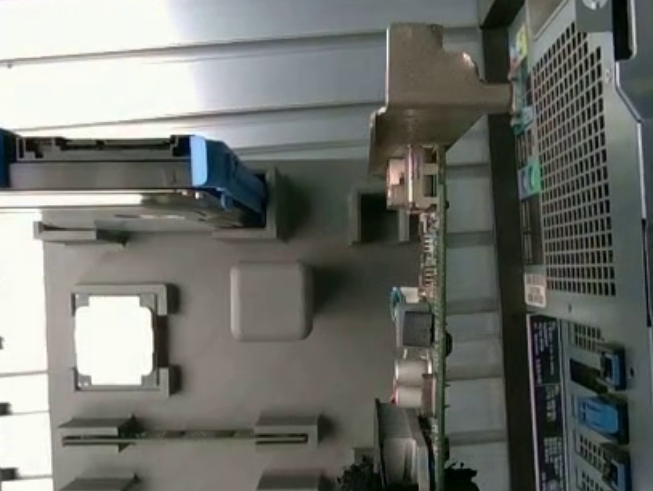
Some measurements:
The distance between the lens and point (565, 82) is 27.0 centimeters.
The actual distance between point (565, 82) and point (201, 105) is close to 20.8 centimeters.
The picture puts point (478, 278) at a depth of 36.9 centimeters.
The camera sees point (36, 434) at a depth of 38.2 centimeters.
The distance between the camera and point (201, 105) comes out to 38.3 centimeters.
